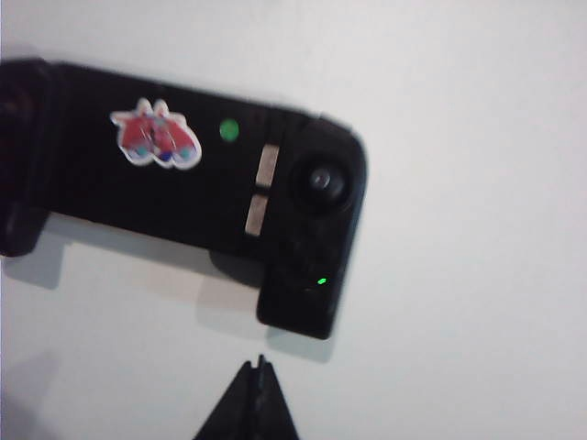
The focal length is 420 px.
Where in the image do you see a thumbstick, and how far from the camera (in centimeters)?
(322, 180), 18.8 centimeters

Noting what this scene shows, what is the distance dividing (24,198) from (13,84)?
5.7 cm

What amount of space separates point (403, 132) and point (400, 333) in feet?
0.359

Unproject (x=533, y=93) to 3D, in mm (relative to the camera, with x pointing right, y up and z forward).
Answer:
(115, 61, 205)

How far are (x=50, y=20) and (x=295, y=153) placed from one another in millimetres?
170

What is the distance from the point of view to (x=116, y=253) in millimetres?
255

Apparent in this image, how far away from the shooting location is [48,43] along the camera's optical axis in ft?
0.792

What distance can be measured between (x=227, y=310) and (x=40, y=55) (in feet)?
0.606

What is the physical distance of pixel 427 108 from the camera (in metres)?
0.215

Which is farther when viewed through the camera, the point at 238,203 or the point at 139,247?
the point at 139,247

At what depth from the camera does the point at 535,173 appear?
0.210 meters

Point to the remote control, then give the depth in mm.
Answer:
(183,192), 209 mm

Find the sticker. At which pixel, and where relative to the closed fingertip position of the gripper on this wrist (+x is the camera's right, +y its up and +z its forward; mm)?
[154,134], offset (-63, 79, 113)

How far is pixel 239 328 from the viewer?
24.8cm

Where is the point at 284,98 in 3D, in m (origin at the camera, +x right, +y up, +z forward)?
(-0.008, 0.065, 0.226)

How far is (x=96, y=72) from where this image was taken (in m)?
0.212

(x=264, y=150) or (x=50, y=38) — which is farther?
(x=50, y=38)

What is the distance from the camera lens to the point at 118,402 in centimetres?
26.7

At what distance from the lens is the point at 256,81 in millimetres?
227
